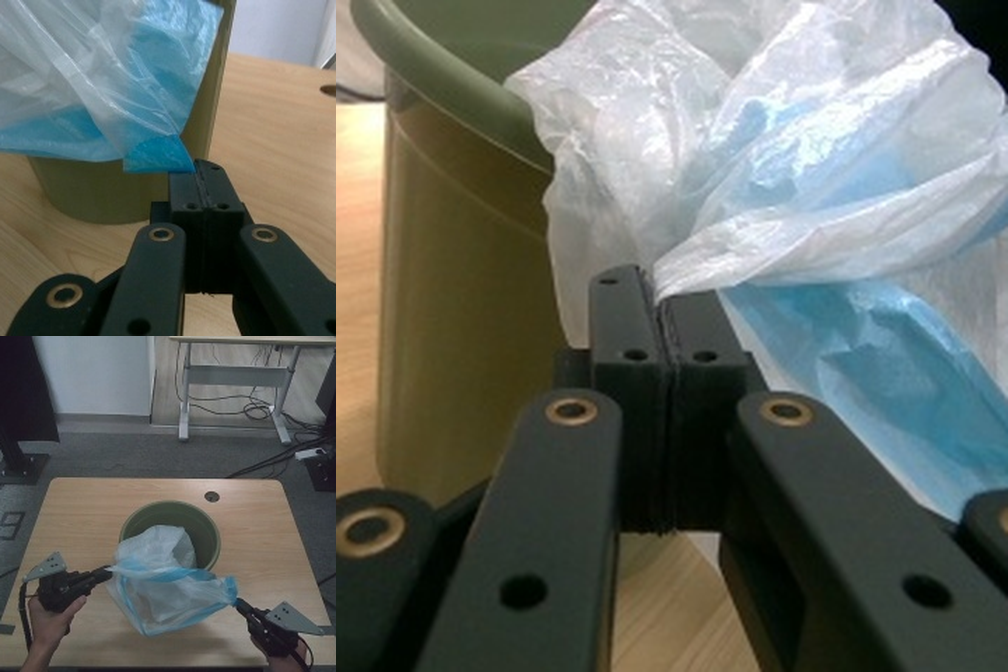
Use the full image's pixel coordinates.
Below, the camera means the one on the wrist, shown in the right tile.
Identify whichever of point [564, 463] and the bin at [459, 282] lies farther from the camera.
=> bin at [459, 282]
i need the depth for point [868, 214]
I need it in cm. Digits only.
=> 13.4
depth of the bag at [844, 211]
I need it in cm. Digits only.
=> 13.3
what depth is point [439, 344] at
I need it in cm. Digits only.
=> 19.0
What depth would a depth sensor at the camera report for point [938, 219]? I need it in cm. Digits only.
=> 14.9
